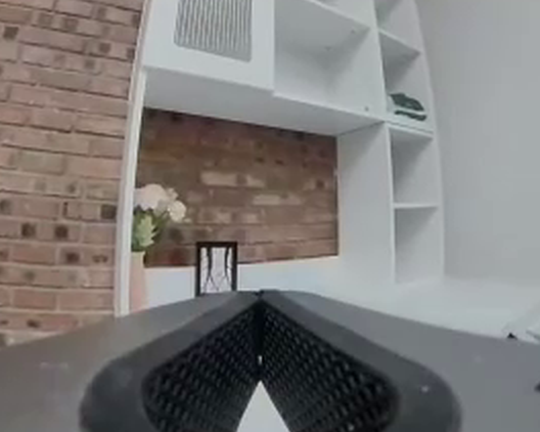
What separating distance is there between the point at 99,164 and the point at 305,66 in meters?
0.777

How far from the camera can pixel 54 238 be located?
72.7cm

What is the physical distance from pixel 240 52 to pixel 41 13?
0.638 m

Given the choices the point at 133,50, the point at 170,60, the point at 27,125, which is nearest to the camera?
the point at 170,60

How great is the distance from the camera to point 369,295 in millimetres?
1000

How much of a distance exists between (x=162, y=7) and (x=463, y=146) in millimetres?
1296

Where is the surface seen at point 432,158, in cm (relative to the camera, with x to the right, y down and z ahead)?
(60.0, -18.8, 105.2)

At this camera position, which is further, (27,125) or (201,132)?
(201,132)

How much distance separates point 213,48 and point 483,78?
118.0cm

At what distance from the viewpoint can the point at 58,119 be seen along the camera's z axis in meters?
0.705

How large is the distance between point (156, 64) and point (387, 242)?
82.5 centimetres

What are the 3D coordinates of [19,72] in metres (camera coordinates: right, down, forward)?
(-0.695, -0.353, 0.635)

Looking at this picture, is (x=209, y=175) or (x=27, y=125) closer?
(x=27, y=125)

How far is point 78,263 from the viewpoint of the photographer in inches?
30.00

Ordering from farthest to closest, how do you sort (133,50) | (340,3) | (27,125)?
(340,3), (133,50), (27,125)

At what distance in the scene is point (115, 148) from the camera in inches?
31.16

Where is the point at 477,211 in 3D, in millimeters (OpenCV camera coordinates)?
(874, 20, 1192)

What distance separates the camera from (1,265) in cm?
65.8

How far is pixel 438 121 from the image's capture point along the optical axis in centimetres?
129.7

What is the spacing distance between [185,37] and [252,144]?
0.489 meters

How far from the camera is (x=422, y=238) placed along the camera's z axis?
1.126m

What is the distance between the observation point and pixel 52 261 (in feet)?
2.382

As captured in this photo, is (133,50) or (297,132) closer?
(133,50)
